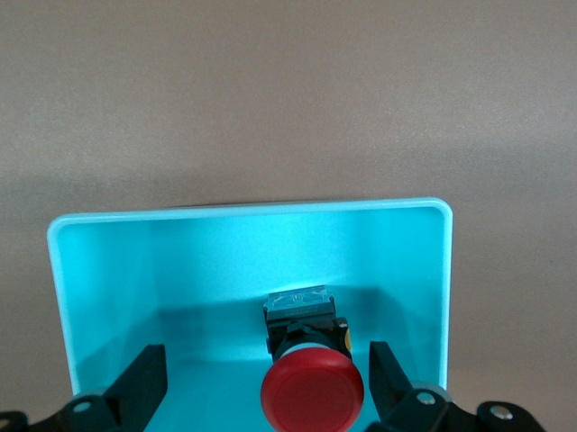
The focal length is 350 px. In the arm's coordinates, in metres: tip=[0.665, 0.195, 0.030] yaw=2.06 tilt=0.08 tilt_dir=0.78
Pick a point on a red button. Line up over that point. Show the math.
Red button: at (311, 391)
Where the gripper would land: (269, 351)
Gap right in the picture ~ 0.016 m
Gap up in the picture ~ 0.009 m (measured parallel to the ground, though from here the point appears below the landing spot)
Picture right, in the arm's axes = (cos(yaw), sin(yaw)) = (cos(2.06), sin(2.06)) = (-0.470, 0.883)
Picture up, in the arm's axes = (-sin(yaw), cos(yaw)) = (-0.883, -0.470)
Move = gap right * picture right + gap up * picture up = 0.016 * (-0.470, 0.883) + 0.009 * (-0.883, -0.470) = (-0.015, 0.010) m
New position = tip + move = (0.665, 0.195) + (-0.015, 0.010) = (0.650, 0.205) m
Length of the move = sqrt((-0.015)**2 + 0.010**2) = 0.018 m
Lined up before moving (within 0.02 m)? 0.018 < 0.02, so yes
